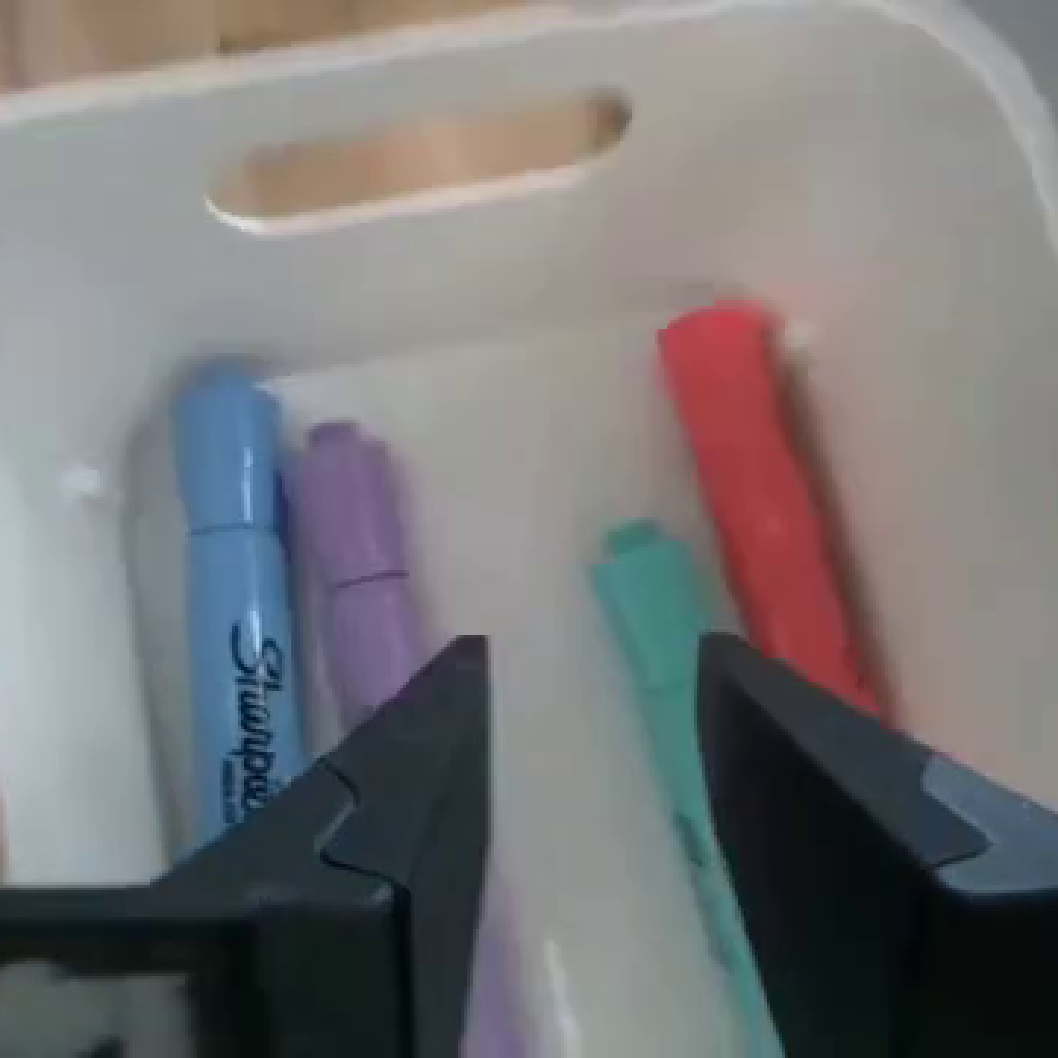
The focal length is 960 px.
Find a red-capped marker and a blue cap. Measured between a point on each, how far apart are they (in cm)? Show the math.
Red-capped marker: at (718, 339), depth: about 16.5 cm
Blue cap: at (221, 407), depth: about 15.6 cm
Offset across the image: about 8.3 cm
Depth offset = 16.5 - 15.6 = 0.9 cm
Distance = sqrt(offset across the image^2 + depth offset^2) = sqrt(8.3^2 + 0.9^2) = 8.3 cm
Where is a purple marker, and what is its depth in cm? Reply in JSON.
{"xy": [345, 512], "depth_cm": 15.8}
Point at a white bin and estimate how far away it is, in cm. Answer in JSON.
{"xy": [836, 180], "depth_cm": 13.9}
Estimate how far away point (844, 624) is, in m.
0.16
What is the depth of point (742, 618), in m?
0.17
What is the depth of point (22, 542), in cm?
12.7
